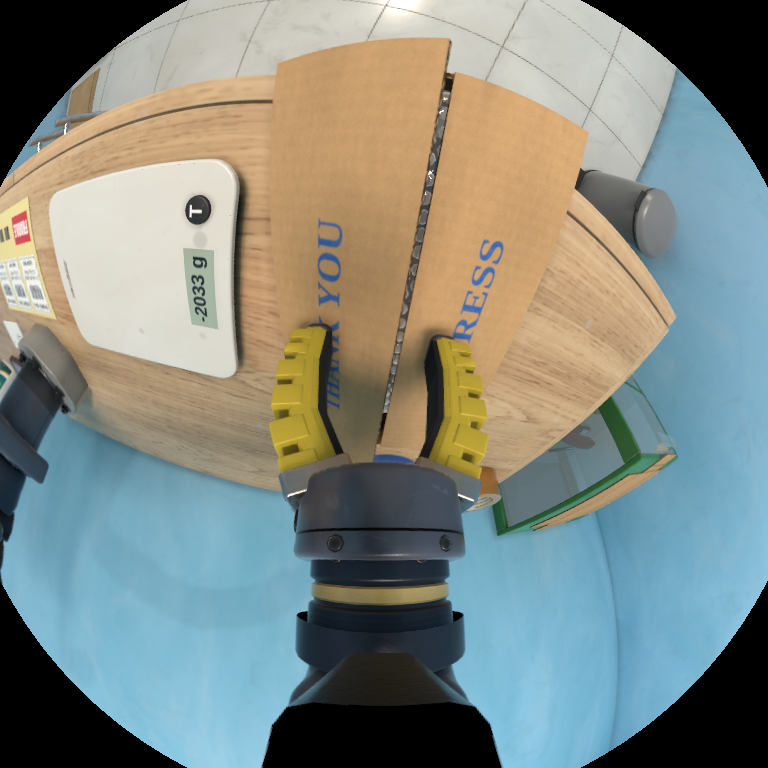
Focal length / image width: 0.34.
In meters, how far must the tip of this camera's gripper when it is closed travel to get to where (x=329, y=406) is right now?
0.07

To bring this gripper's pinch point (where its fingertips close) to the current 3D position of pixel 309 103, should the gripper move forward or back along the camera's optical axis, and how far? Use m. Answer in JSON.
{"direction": "back", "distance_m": 0.070}

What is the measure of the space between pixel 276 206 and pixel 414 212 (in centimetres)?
6.4

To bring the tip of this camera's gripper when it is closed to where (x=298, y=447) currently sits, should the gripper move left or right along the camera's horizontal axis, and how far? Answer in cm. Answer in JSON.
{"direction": "left", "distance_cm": 2.5}

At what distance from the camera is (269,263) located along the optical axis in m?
0.14

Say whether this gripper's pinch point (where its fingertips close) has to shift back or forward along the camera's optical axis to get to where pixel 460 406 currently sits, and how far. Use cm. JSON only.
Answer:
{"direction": "back", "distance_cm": 2.8}

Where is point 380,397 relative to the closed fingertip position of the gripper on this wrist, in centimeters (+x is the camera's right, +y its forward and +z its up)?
(0.0, 1.9, -1.7)

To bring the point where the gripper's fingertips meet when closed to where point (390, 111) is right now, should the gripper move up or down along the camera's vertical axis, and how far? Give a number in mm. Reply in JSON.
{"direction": "up", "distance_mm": 76}

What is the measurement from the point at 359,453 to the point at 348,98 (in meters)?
0.21

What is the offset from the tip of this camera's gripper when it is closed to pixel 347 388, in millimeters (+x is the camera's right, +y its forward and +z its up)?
(-19, 27, -12)

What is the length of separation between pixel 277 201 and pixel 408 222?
6.1 cm

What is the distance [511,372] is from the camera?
0.721ft

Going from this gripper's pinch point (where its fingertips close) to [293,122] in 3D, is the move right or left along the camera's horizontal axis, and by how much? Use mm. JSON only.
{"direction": "left", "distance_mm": 33}

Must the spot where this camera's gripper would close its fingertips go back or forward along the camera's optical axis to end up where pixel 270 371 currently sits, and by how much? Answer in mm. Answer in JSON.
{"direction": "forward", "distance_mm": 92}

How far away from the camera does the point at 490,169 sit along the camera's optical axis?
3.09 inches

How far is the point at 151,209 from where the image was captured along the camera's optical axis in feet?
0.28

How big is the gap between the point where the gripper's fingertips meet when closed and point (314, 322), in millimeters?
40

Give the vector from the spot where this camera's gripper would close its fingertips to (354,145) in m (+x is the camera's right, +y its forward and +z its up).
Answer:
(-0.008, -0.060, 0.072)

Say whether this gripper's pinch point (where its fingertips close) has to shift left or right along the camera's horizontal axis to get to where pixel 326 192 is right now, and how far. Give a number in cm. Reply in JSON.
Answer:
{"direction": "left", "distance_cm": 2.0}

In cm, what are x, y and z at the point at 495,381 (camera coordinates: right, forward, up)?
(10.4, 22.8, 0.2)
